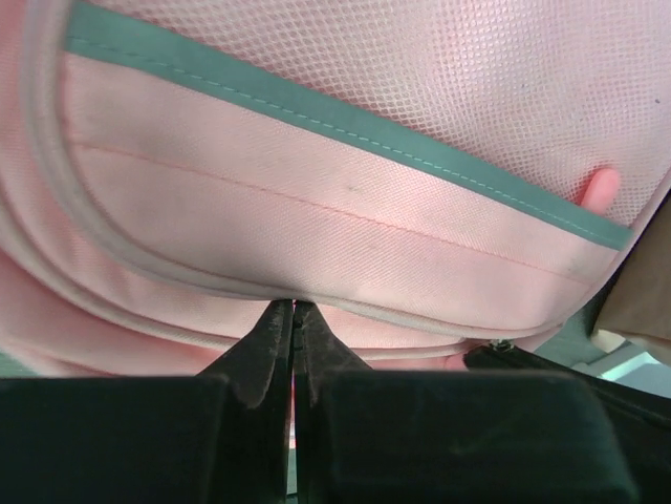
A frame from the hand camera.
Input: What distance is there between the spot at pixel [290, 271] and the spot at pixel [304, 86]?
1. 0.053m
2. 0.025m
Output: 1
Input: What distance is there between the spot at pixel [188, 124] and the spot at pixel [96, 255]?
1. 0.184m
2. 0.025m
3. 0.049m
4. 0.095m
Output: 3
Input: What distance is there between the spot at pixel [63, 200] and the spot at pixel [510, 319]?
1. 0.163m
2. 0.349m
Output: 1
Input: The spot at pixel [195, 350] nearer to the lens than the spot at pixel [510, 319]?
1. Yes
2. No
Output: 1
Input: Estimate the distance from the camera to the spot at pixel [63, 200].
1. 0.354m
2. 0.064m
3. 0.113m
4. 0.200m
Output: 3
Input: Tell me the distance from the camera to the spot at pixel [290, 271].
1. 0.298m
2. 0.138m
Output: 2
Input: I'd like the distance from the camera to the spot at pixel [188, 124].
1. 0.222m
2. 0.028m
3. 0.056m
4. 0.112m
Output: 4
